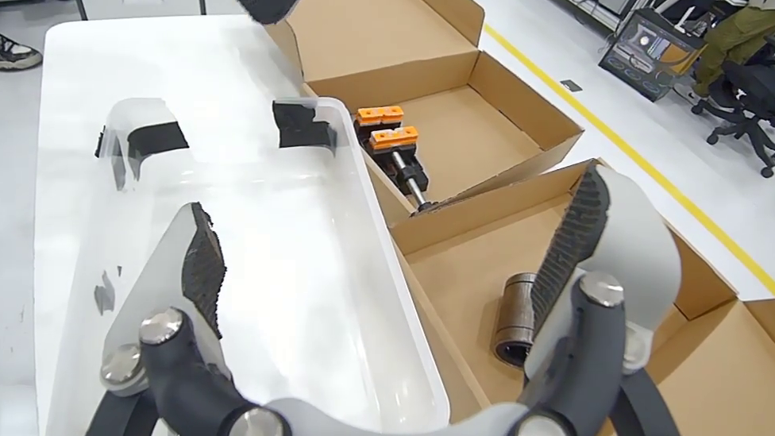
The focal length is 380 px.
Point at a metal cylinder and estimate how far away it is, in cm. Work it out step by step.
Location: (515, 319)
Opposite edges: (508, 364), (525, 272)
Apparent size = √((525 − 508)² + (364 − 272)²) = 94 px
Physical size ≈ 8.1 cm
Distance = focal length × physical size / apparent size = 380 × 8.1 / 94 = 32.7 cm
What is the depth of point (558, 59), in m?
2.61
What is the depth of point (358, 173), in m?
0.32
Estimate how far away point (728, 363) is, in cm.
32.1
